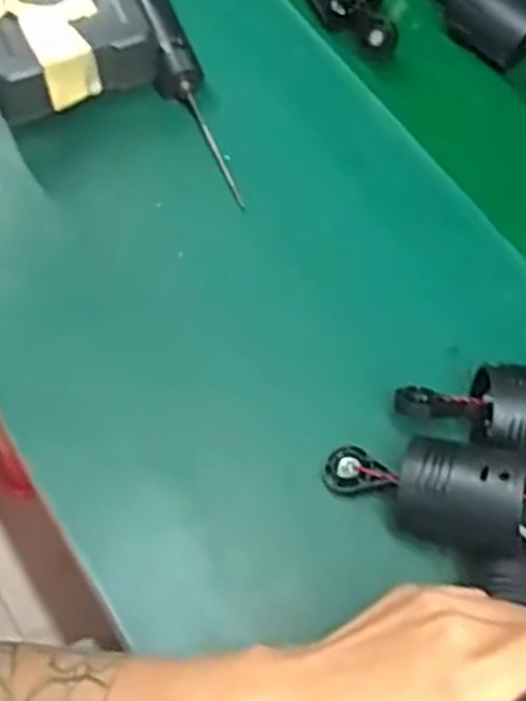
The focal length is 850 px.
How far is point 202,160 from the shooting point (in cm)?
59.3

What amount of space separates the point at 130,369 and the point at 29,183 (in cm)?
15.1

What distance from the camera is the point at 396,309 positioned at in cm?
55.9

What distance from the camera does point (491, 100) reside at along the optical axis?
652 mm

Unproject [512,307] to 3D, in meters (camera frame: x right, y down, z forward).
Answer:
(0.167, -0.031, 0.569)

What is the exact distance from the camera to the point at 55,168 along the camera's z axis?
58.8cm

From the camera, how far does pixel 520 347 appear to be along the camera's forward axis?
1.817 ft

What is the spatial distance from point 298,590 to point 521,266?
26.1 centimetres

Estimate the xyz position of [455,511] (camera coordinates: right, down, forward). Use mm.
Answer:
(101, 81, 466)

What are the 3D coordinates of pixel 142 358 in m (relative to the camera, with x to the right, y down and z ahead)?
(-0.078, 0.002, 0.562)

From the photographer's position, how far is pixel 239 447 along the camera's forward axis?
54.3 cm

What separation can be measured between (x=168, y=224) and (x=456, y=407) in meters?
0.23

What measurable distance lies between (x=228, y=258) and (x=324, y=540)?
18.7 cm

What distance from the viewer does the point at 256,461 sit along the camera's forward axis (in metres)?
0.54

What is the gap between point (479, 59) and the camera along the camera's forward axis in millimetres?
658

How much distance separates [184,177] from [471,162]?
0.24 m

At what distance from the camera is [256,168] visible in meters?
0.60

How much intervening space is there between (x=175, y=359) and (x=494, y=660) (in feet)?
0.93
